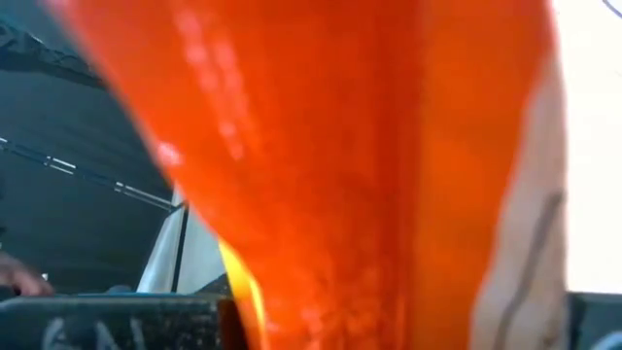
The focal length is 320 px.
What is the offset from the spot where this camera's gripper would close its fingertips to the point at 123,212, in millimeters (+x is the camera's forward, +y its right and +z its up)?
(2452, -1561, -278)

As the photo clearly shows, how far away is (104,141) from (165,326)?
2904 mm

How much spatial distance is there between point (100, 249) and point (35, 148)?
0.882 meters

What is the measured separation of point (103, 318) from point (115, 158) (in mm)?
2897

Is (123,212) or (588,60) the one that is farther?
(123,212)

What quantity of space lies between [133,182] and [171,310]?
115.13 inches

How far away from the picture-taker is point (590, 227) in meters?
0.232

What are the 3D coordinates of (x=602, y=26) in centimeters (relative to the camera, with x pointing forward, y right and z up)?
(28.7, 26.6, 13.8)

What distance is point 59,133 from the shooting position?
2286 millimetres

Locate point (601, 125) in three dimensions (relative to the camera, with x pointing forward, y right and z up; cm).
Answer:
(25.6, 23.7, 4.2)

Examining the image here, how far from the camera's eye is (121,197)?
100.15 inches

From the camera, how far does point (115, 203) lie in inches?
99.13

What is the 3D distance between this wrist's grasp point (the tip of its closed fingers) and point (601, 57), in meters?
0.321

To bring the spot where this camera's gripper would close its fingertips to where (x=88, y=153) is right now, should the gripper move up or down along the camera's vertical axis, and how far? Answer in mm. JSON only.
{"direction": "up", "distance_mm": 196}

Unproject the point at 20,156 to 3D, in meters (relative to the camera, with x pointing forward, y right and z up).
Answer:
(2.176, -2.043, 0.142)

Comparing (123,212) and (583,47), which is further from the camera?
(123,212)

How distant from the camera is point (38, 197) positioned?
2.255 metres

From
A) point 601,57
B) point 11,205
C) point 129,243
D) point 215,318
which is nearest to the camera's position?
point 215,318

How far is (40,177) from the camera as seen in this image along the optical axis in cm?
224.6

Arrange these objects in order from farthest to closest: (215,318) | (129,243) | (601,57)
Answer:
(129,243) → (601,57) → (215,318)

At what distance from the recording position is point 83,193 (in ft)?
7.849

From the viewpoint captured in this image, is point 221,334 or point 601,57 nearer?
point 221,334

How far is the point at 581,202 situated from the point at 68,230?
3005 millimetres

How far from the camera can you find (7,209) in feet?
7.138

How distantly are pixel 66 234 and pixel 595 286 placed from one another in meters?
3.017

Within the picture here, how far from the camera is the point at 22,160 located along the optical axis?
218.4cm

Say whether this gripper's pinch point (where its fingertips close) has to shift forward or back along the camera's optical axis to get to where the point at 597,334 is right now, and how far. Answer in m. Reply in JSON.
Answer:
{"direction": "back", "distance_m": 0.073}
